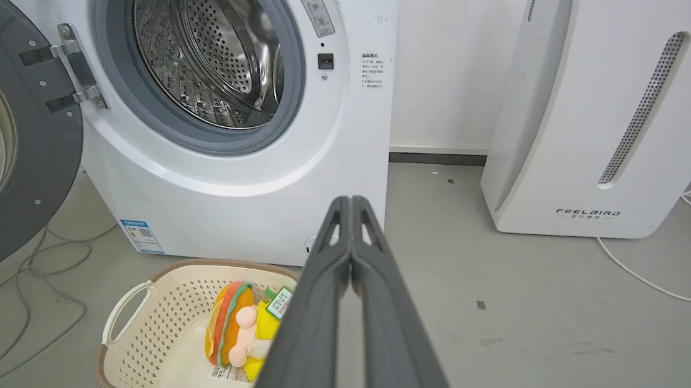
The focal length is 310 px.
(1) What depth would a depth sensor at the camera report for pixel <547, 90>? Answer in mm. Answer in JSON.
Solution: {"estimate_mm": 585}
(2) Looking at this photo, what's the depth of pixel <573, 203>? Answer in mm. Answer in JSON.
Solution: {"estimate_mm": 700}
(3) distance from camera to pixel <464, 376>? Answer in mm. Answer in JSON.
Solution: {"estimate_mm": 546}
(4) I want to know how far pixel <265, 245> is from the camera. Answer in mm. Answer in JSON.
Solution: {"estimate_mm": 675}
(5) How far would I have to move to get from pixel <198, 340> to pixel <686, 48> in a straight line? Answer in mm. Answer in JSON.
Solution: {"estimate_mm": 999}
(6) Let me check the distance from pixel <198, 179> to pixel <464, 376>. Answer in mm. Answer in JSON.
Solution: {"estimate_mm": 613}
